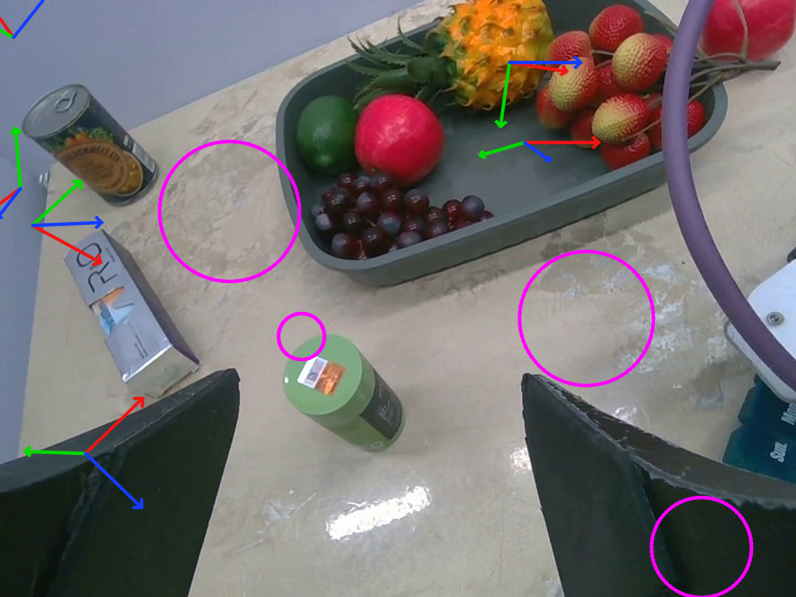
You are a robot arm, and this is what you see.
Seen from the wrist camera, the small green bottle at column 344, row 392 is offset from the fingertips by 2.6 cm to the left.
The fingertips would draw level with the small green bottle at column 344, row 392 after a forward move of 6.3 cm.
